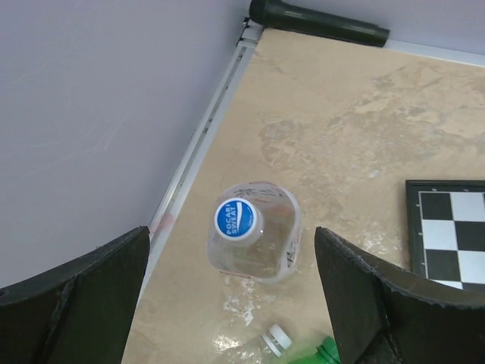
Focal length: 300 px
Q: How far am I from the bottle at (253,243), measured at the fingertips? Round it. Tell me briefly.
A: Measured from the fingertips, the bottle at (253,243) is 6 centimeters away.
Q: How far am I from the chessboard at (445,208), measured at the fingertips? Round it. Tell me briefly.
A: Measured from the fingertips, the chessboard at (445,208) is 33 centimeters away.
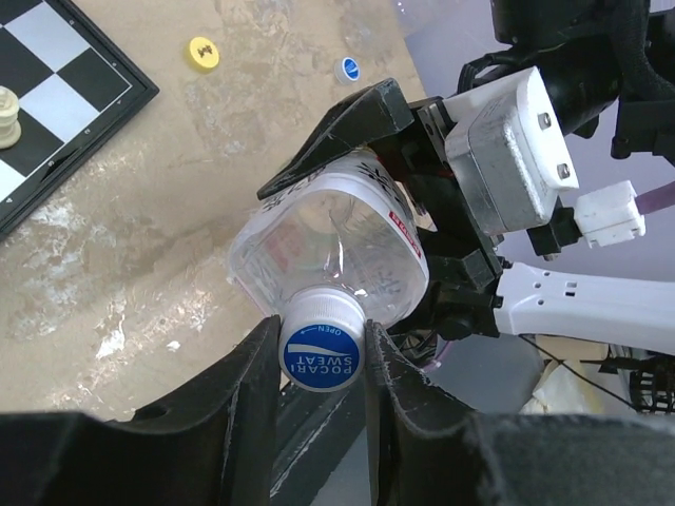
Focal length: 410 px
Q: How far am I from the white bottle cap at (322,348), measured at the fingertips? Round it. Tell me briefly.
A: Measured from the fingertips, the white bottle cap at (322,348) is 2 centimeters away.
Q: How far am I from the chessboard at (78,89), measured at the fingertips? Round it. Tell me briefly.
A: Measured from the fingertips, the chessboard at (78,89) is 28 centimeters away.
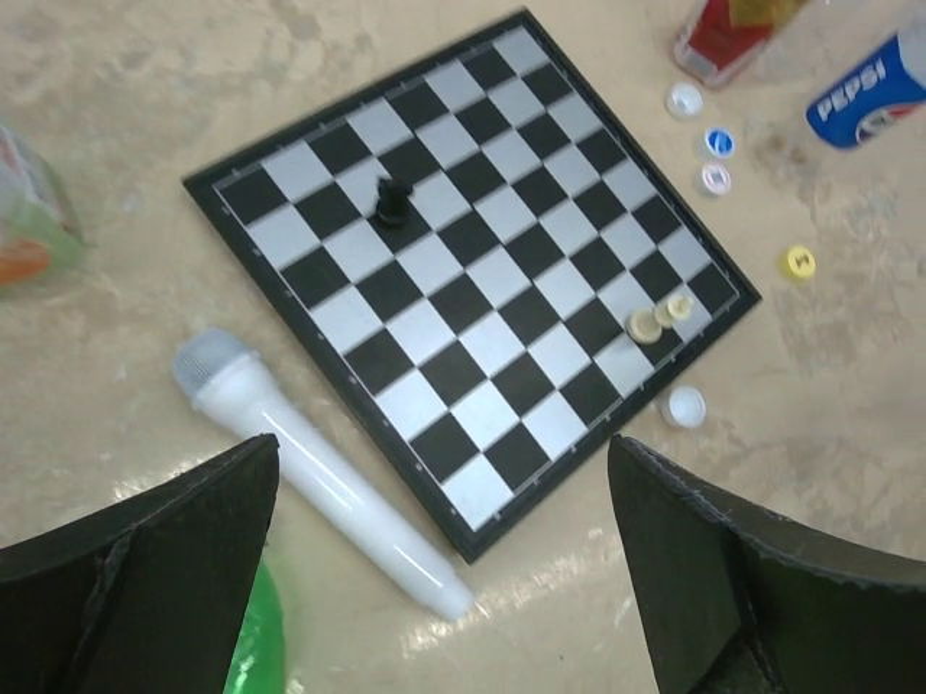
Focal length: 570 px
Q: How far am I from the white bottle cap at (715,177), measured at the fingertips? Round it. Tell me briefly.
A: Measured from the fingertips, the white bottle cap at (715,177) is 45 centimeters away.
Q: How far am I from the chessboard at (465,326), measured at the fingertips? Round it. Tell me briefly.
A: Measured from the fingertips, the chessboard at (465,326) is 25 centimeters away.
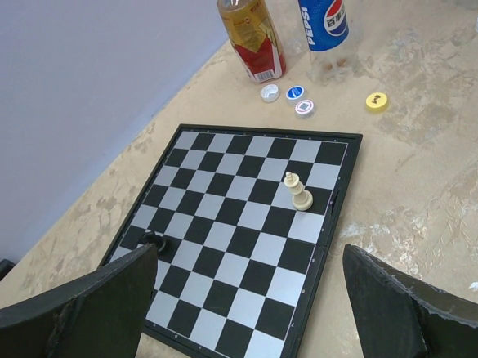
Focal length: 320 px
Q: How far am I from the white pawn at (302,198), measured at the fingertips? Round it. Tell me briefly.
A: Measured from the fingertips, the white pawn at (302,198) is 23 centimeters away.
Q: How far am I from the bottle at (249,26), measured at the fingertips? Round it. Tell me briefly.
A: Measured from the fingertips, the bottle at (249,26) is 43 centimeters away.
